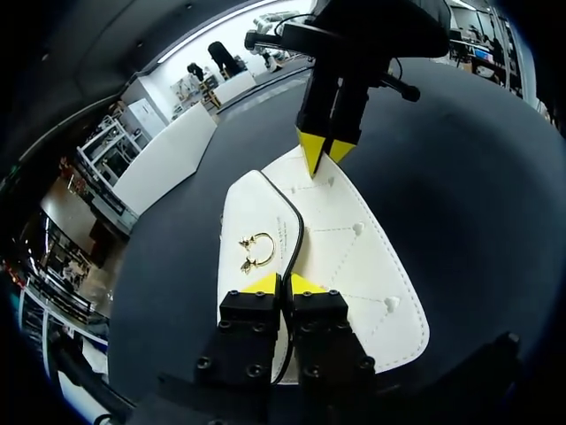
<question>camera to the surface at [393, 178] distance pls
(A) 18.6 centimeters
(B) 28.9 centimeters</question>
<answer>(A) 18.6 centimeters</answer>
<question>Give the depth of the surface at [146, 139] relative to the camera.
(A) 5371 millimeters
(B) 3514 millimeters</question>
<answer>(B) 3514 millimeters</answer>
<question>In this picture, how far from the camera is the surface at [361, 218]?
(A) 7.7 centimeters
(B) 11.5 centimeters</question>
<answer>(B) 11.5 centimeters</answer>
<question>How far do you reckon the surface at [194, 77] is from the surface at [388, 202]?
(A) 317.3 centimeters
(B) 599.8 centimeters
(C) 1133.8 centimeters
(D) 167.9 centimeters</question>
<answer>(B) 599.8 centimeters</answer>
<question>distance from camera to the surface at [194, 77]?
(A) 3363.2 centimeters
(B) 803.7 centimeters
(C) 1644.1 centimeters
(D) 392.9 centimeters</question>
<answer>(D) 392.9 centimeters</answer>
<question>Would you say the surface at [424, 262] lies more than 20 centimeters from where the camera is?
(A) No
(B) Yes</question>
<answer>(A) No</answer>
